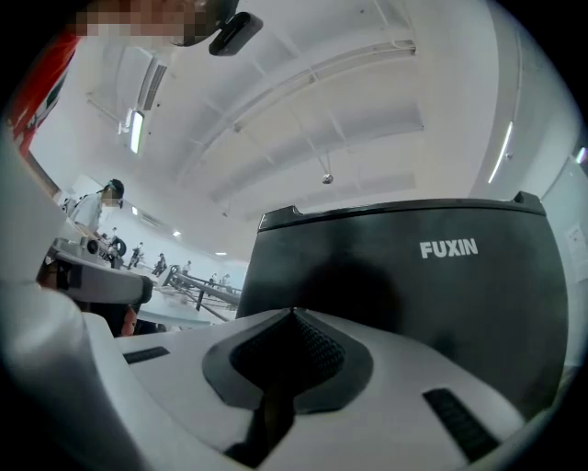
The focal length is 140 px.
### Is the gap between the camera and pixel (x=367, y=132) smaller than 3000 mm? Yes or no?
Yes.

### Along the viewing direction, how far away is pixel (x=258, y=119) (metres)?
1.83 m.

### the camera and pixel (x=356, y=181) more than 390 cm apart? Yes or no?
No.

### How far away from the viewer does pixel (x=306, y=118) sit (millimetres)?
1890 mm.

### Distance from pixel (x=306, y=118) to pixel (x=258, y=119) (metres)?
0.79 m.

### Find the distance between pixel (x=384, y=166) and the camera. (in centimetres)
247 cm.

